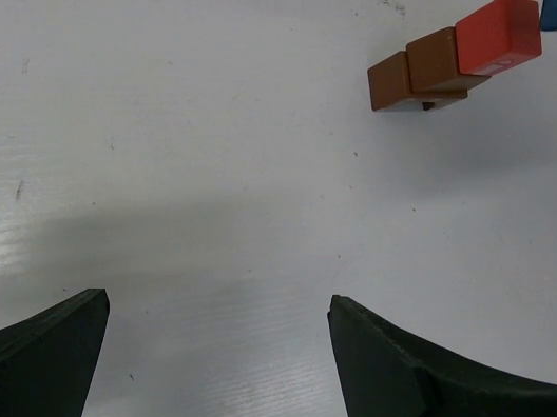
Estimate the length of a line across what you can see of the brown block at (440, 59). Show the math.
True span ~ 3.8 cm
Edge pixels: (430, 33), (453, 90)
Apparent span = sqrt((453 - 430)**2 + (90 - 33)**2) = 61 px
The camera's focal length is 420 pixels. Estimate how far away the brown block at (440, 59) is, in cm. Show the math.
Distance from the camera = focal length * true span / apparent span = 420 * 3.8 / 61 = 26.2 cm
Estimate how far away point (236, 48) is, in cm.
24.3
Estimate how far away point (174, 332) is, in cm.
22.9
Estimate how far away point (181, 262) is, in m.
0.23
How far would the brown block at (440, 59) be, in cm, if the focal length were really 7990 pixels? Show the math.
Distance from the camera = focal length * true span / apparent span = 7990 * 3.8 / 61 = 497.7 cm
